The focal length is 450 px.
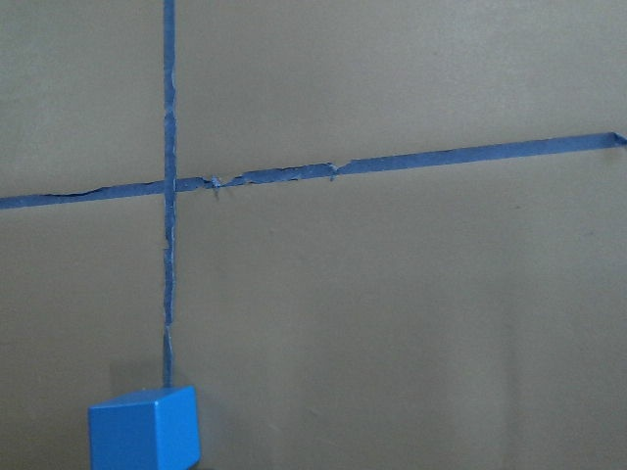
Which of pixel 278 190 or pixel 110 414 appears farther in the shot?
pixel 278 190

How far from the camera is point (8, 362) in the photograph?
35.9 centimetres

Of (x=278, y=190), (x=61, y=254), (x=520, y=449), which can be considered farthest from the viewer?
(x=61, y=254)

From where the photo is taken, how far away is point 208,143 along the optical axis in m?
0.34

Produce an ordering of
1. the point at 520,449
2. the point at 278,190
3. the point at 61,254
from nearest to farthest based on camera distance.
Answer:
the point at 520,449, the point at 278,190, the point at 61,254

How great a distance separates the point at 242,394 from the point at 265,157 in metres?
0.17

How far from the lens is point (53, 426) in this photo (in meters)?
0.34

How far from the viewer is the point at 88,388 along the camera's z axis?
1.119ft

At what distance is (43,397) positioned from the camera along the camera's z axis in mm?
348

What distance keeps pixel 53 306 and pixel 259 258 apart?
0.569 feet

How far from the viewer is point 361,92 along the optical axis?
324mm

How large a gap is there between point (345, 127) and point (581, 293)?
0.19 m

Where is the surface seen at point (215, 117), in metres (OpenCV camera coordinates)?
(-0.076, -0.088, 0.346)

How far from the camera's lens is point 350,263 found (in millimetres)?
310

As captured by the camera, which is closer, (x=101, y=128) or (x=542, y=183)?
(x=542, y=183)

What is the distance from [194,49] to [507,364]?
32.2cm

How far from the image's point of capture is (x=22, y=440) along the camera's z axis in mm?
348

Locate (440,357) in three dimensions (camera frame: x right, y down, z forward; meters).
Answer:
(0.080, 0.080, 0.290)

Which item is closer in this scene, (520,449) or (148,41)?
(520,449)

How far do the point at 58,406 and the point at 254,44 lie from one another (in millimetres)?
315

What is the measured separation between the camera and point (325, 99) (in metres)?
0.33

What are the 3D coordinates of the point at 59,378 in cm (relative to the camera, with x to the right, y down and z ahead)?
(-19.6, 11.1, 34.7)

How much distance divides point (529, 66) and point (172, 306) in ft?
0.98
